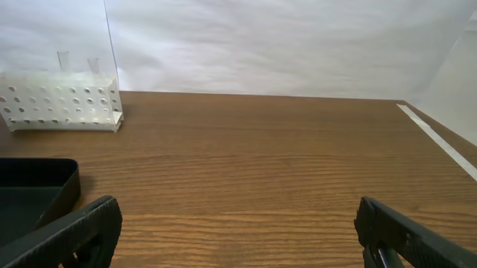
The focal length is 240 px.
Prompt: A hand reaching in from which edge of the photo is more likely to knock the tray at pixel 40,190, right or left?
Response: left

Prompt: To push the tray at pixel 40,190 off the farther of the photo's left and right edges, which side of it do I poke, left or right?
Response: left

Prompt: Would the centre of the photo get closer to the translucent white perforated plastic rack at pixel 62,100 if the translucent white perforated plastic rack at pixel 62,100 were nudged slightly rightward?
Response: yes

